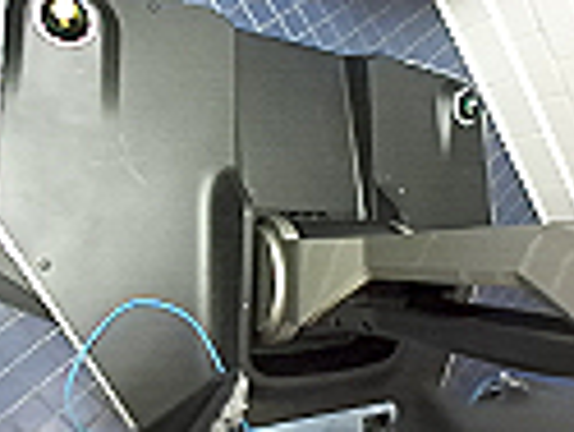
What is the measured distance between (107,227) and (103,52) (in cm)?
17.1

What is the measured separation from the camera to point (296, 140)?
21.02 inches

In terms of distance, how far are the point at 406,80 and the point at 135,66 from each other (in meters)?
0.36

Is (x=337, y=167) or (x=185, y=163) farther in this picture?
(x=337, y=167)

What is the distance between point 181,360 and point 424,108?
46.5cm

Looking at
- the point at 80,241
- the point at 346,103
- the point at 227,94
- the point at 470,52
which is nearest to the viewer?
the point at 80,241

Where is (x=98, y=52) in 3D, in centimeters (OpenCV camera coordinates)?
(-18.2, -15.8, 40.2)

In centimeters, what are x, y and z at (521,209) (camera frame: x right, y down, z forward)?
(64.5, -1.9, 112.9)

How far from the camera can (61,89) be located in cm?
38.6

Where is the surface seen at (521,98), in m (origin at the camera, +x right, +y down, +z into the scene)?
(0.568, -0.284, 1.000)

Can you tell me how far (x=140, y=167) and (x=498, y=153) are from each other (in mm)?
986

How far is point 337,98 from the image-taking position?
58.0cm

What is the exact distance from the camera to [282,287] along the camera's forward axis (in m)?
0.37

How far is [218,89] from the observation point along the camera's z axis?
1.507 ft

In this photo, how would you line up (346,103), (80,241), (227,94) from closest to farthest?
(80,241)
(227,94)
(346,103)

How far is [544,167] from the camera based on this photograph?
42.02 inches

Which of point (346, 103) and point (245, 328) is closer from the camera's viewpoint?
point (245, 328)

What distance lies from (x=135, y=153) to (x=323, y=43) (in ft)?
1.87

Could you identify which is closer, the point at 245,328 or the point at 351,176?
the point at 245,328

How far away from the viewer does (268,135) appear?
1.704 feet

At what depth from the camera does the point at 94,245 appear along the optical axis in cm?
38.3

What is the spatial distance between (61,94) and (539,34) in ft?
3.10

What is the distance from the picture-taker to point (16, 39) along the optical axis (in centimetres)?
37.0
